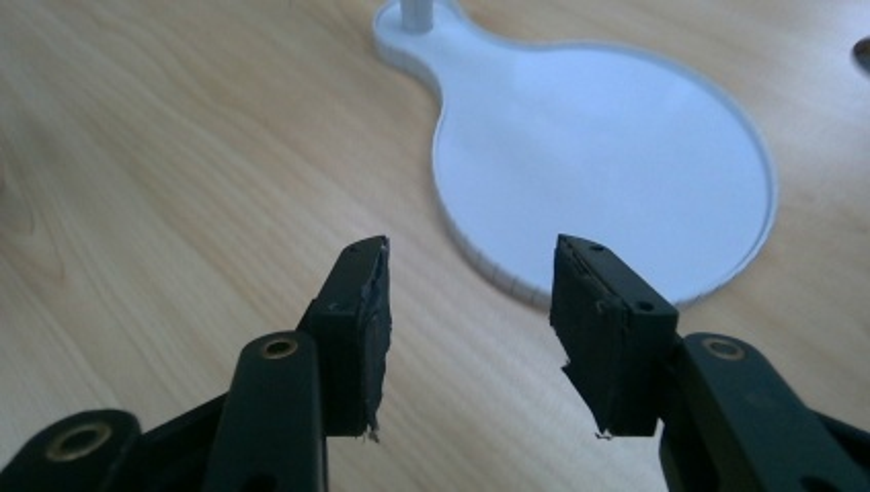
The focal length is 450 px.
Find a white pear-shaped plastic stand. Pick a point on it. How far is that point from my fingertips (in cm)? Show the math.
Where the fingertips would meet: pixel (469, 271), depth ≈ 11.2 cm
White pear-shaped plastic stand: pixel (596, 148), depth ≈ 23.2 cm
Ahead = object depth - fingertip depth = 23.2 - 11.2 = 12.0 cm
Right of the fingertips ≈ 7.5 cm
Down from the fingertips ≈ -5.7 cm
Straight-line distance = √(ahead² + right² + down²) = √(12.0² + 7.5² + (-5.7)²) = 15.3 cm
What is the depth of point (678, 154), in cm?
22.8
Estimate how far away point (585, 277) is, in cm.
8.5
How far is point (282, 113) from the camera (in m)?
0.268
